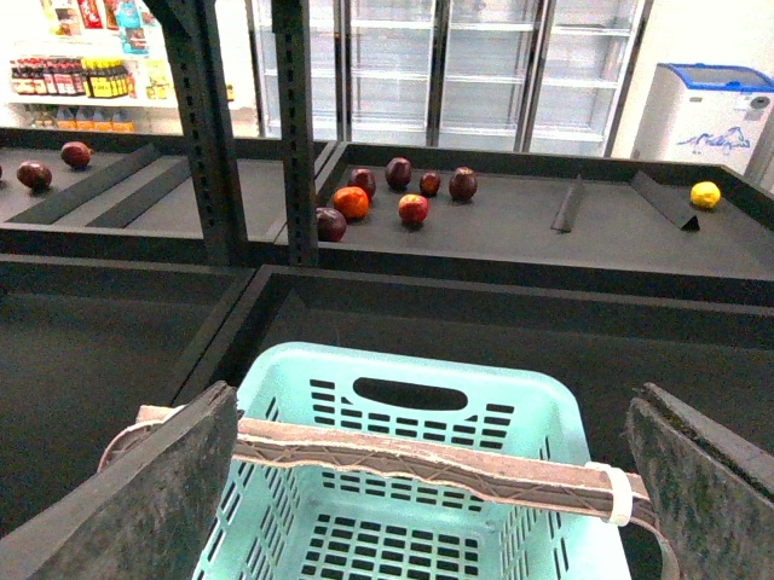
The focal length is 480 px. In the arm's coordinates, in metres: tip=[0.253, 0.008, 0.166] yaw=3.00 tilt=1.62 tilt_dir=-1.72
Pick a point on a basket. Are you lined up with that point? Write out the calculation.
Basket: at (399, 376)
Where the gripper would land if it went straight down: below the image
Gap right in the image ≈ 0.012 m
Gap up in the image ≈ 0.301 m
Image right, in the arm's axes = (cos(yaw), sin(yaw)) = (cos(3.00), sin(3.00)) = (-0.990, 0.141)
Image up, in the arm's axes = (-sin(yaw), cos(yaw)) = (-0.141, -0.990)
Move = gap right * image right + gap up * image up = 0.012 * (-0.990, 0.141) + 0.301 * (-0.141, -0.990) = (-0.054, -0.296) m
New position = tip + move = (0.253, 0.008) + (-0.054, -0.296) = (0.199, -0.288) m
Distance to move = sqrt((-0.054)^2 + (-0.296)^2) = 0.301 m
Lined up (within 0.02 m)? 0.301 >= 0.02, so no
